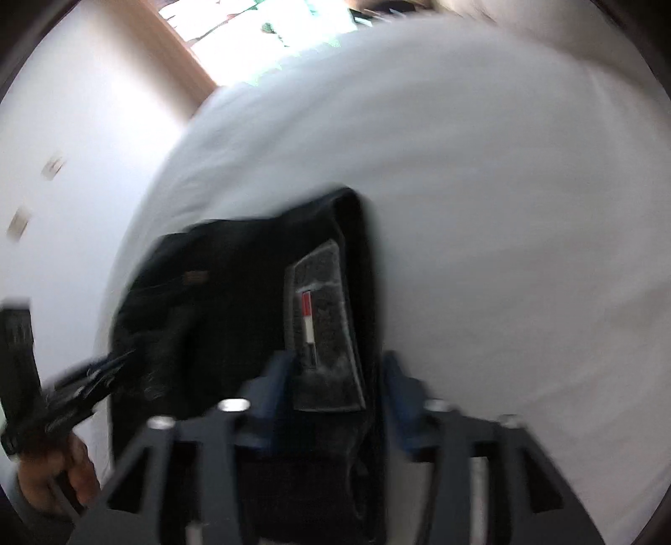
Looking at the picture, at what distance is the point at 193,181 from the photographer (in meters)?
0.330

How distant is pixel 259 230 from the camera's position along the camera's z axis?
205mm

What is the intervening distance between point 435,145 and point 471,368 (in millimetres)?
180

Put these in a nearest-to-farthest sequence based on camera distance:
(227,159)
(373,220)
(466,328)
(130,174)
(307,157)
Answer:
(466,328) → (373,220) → (307,157) → (227,159) → (130,174)

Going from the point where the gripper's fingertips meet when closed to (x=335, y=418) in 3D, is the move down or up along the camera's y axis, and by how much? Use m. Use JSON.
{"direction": "down", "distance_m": 0.028}

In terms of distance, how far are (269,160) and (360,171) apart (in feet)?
0.403

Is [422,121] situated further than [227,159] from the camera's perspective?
No

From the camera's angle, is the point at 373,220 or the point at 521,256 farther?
the point at 373,220

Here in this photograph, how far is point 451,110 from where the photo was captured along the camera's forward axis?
0.199 meters

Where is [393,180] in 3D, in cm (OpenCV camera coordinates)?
(4.6, -8.5, 18.5)

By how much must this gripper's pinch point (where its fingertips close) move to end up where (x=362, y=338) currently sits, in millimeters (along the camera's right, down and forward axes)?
(14, -10, 7)

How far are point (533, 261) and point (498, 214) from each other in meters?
0.041

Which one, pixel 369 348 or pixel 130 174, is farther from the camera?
pixel 130 174

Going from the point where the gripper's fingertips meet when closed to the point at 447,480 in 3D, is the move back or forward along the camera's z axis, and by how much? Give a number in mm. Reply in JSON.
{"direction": "back", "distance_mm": 85}

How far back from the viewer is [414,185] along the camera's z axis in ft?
0.576

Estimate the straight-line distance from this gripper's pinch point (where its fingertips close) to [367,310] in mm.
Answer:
34

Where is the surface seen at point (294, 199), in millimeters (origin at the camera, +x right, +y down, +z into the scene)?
(-36, -78, 213)

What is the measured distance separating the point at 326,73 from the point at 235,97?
0.982 ft

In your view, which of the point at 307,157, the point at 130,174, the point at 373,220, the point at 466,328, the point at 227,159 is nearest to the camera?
the point at 466,328

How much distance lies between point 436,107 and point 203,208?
29.3cm

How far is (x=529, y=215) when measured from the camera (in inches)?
5.24

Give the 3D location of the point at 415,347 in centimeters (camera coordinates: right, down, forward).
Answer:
(4.4, 3.2, 13.4)

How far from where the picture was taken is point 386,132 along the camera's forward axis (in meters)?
0.212

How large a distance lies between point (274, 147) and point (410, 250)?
0.221m

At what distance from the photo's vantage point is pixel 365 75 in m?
0.299

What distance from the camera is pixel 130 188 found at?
104.4 centimetres

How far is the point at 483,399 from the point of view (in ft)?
0.357
